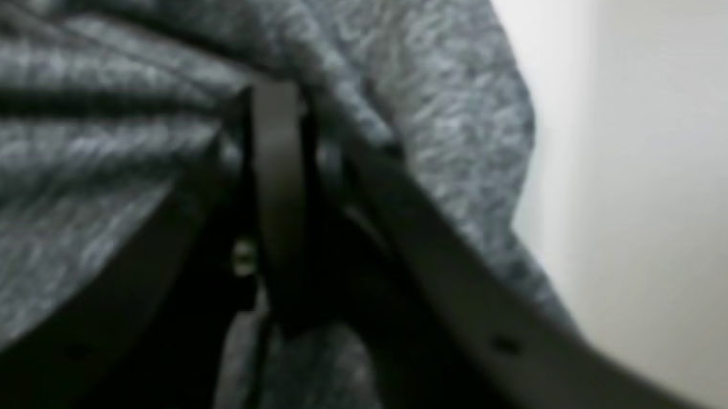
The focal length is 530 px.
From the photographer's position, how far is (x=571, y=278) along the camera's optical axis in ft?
0.398

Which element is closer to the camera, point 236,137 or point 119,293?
point 119,293

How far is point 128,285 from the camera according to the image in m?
0.064

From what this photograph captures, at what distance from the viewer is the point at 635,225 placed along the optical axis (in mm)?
124

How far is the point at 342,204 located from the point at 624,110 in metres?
0.074

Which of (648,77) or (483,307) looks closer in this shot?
(483,307)

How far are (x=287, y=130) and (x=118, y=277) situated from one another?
4.0 cm

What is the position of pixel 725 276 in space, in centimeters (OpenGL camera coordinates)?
(7.9, -1.6, -12.9)

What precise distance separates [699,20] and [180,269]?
127 millimetres

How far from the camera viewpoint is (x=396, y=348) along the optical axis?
80mm

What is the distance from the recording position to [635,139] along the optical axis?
0.124 meters

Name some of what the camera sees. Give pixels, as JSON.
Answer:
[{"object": "t-shirt", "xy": [20, 108]}]

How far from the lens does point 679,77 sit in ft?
0.415

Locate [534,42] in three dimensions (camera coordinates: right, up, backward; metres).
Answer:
(0.037, 0.036, -0.119)

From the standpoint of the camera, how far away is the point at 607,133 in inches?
4.84

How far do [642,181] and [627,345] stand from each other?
0.036 meters

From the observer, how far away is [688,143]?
0.127 metres

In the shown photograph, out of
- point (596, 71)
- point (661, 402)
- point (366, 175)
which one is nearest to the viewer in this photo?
point (661, 402)
